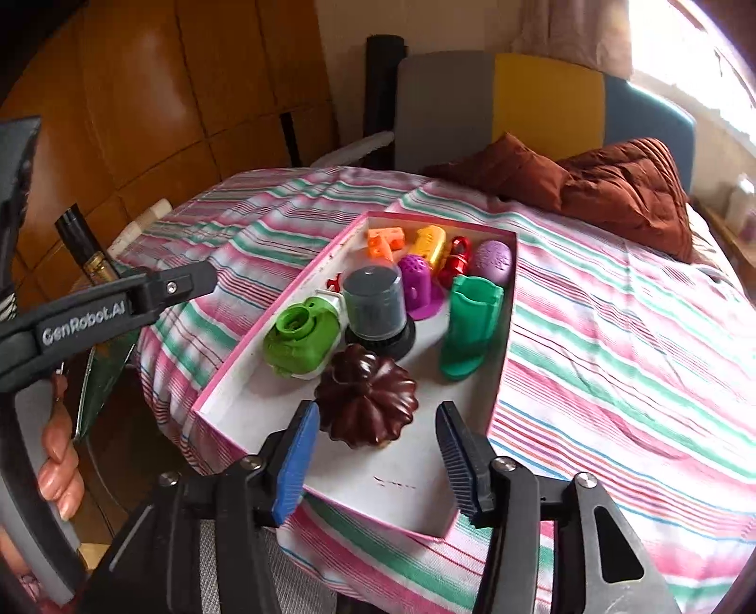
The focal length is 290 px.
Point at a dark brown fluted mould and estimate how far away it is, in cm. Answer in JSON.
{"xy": [366, 401], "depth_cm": 14.9}
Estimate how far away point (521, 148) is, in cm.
34.4
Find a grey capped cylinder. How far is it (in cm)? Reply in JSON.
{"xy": [376, 301], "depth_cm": 18.5}
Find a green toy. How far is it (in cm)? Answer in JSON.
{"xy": [302, 342], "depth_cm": 19.9}
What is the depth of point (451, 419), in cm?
10.4
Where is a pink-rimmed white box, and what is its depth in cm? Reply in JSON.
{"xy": [236, 373], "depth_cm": 21.3}
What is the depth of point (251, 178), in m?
0.692
